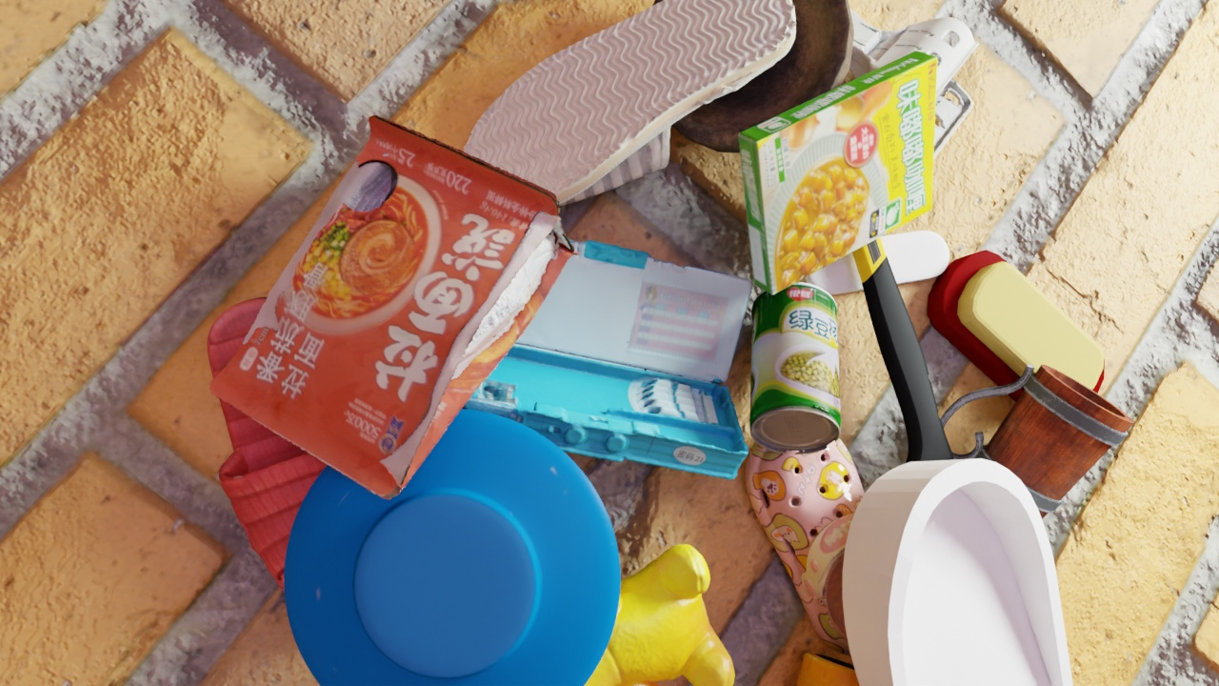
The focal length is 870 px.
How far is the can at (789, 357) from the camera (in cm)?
67.5
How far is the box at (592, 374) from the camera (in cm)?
66.2
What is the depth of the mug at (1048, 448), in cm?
71.9
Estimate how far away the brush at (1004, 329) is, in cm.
76.3
